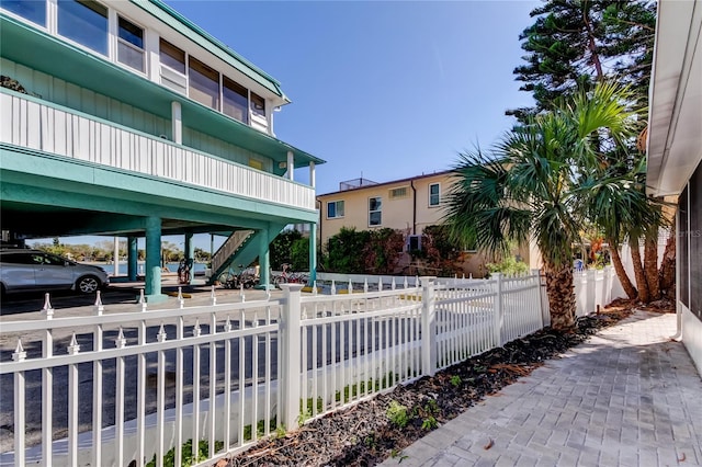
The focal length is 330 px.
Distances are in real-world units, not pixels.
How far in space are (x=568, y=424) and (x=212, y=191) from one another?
29.5 feet

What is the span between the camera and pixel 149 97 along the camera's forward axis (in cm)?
895

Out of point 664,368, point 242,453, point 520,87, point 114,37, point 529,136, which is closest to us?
point 242,453

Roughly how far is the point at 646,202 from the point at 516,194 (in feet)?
7.43

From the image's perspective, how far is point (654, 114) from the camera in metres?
3.77

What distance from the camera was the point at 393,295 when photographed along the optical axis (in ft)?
13.1

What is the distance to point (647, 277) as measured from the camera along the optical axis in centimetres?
1080

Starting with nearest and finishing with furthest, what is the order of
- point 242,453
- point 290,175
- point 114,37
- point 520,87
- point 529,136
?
point 242,453
point 529,136
point 114,37
point 290,175
point 520,87

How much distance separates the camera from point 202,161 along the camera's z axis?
357 inches

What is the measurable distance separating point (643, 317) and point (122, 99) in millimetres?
15130

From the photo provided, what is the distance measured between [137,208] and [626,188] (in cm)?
1069

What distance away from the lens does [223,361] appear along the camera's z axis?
4.93m

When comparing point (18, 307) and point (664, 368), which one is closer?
point (664, 368)

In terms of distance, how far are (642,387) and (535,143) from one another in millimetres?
4166

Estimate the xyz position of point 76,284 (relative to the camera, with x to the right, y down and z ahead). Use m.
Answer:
(-8.77, 1.63, 10.69)

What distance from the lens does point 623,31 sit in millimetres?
12406

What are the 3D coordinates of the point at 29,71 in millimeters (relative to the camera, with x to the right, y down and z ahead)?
(-7298, -3668, 7590)

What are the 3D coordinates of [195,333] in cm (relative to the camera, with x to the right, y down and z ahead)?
(-112, 72, 241)

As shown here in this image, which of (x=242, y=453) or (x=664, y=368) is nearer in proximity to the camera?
(x=242, y=453)

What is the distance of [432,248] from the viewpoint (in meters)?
15.5

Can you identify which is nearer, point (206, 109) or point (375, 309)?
point (375, 309)

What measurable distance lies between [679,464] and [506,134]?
5414mm

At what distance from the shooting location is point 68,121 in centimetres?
643
